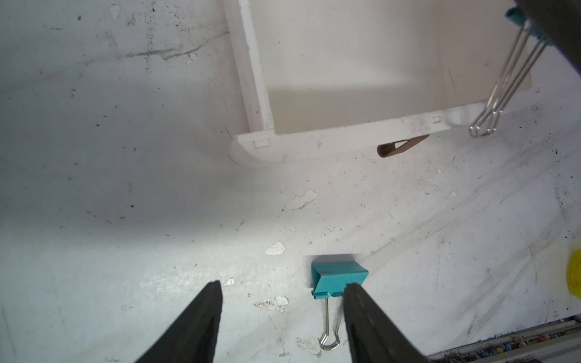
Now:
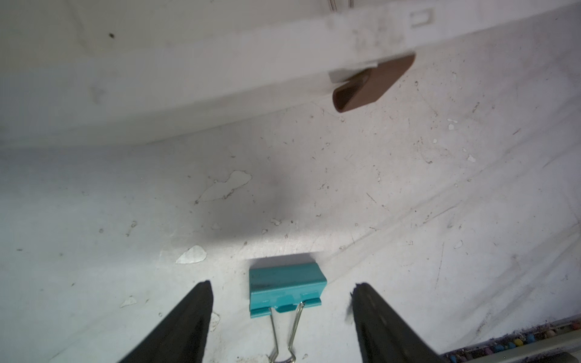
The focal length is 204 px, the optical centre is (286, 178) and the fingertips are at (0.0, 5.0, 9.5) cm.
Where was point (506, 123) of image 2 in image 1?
[473, 171]
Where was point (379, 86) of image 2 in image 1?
[408, 146]
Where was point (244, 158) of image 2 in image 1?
[314, 182]
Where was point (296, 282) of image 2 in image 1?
[348, 271]
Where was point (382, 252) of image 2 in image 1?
[399, 257]
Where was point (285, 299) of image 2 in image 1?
[338, 287]
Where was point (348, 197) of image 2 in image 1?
[377, 214]
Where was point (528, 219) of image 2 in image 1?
[494, 241]
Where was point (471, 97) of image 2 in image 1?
[450, 152]
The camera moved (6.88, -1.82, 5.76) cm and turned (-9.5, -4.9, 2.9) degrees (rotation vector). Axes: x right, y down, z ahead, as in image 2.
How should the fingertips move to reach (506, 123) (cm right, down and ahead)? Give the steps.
Match in image 1: (473, 171)
Lens distortion: small
Corrected for the turn = (473, 171) rotated by (9.5, 4.9, -2.9) degrees = (512, 123)
Disparity in x = 512 - 506 = 6 px, too small to triangulate
Depth by eye ≈ 17.7 cm
Right of the camera ≈ 19.2 cm
Down from the camera ≈ -4.5 cm
Offset = (right, down, depth) - fingertips = (19.2, -4.5, 17.7) - (0.0, 5.0, 9.5) = (19.2, -9.5, 8.2) cm
Would closing now pinch that exact spot? no
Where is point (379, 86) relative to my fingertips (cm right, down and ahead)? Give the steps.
Match in image 1: (408, 146)
Lens distortion: small
Corrected for the turn = (408, 146) rotated by (9.5, 4.9, -2.9) degrees = (437, 100)
Disparity in x = 437 - 379 = 58 px
Pixels from centre = 437 - 286 = 151 px
Depth = (focal length × move right - pixels from centre × move ahead) / disparity = (204 × 6.88 - 151 × 5.76) / 58 = (1403.52 - 869.76) / 58 = 533.76 / 58 = 9.2 cm
Right of the camera ≈ 4.2 cm
Down from the camera ≈ -3.9 cm
Offset = (right, down, depth) - fingertips = (4.2, -3.9, 9.2) - (0.0, 5.0, 9.5) = (4.2, -8.9, -0.3) cm
Would closing now pinch that exact spot? no
